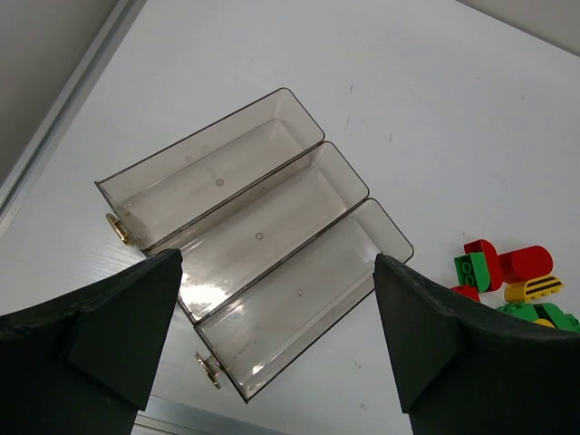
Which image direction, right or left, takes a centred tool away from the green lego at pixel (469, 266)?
Left
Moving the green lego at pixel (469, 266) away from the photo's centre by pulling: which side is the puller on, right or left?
Right
